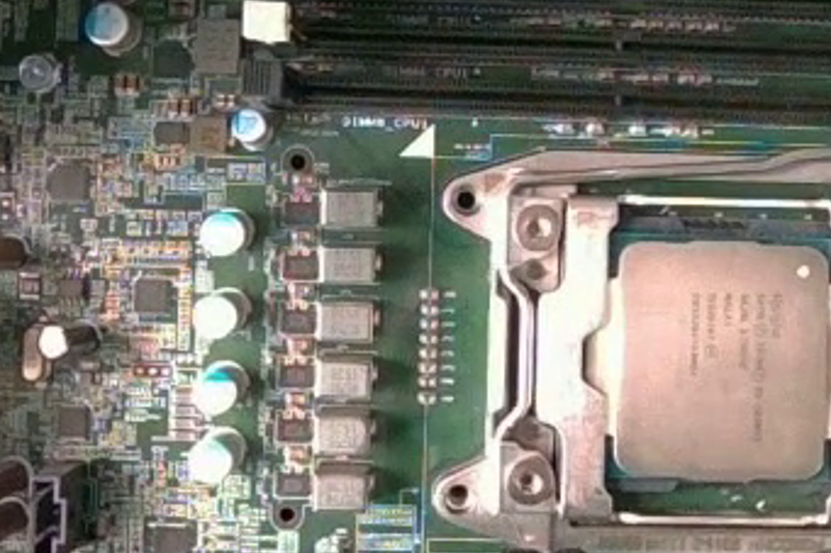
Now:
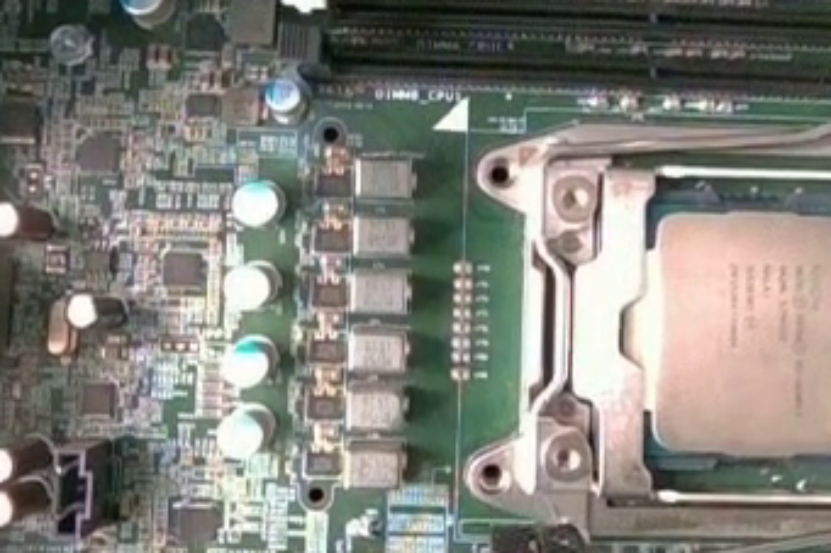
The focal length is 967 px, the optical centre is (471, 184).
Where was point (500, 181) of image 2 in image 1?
[466, 208]
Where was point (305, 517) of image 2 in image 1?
[276, 536]
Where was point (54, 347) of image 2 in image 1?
[29, 373]
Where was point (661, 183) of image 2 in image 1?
[625, 211]
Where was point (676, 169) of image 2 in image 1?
[640, 197]
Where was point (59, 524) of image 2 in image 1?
[35, 548]
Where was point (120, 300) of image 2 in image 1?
[93, 327]
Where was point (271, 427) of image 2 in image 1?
[242, 450]
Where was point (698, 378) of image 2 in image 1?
[658, 404]
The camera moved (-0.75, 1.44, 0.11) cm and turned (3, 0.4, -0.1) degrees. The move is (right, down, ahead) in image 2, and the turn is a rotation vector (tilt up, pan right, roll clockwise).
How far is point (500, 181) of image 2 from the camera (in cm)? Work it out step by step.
In image 1: (466, 208)
Lens distortion: small
With the camera's turn undone = (466, 208) rotated by (-3, -0.4, 0.1) degrees = (459, 259)
Shift in y = 259 - 181 = 78 px
Pixels from centre = 259 - 184 = 75 px
Depth = (focal length · move down - pixels from centre · move ahead) / shift = (967 · 1.44 - 75 · 0.11) / 78 = (1392.48 - 8.25) / 78 = 1384.23 / 78 = 17.7 cm
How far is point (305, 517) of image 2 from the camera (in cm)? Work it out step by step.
In image 1: (276, 536)
Lens distortion: small
With the camera's turn undone = (276, 536) rotated by (-3, -0.4, 0.1) degrees = (264, 595)
Shift in y = 595 - 517 = 78 px
Pixels from centre = 595 - 184 = 411 px
Depth = (focal length · move down - pixels from centre · move ahead) / shift = (967 · 1.44 - 411 · 0.11) / 78 = (1392.48 - 45.21) / 78 = 1347.27 / 78 = 17.3 cm
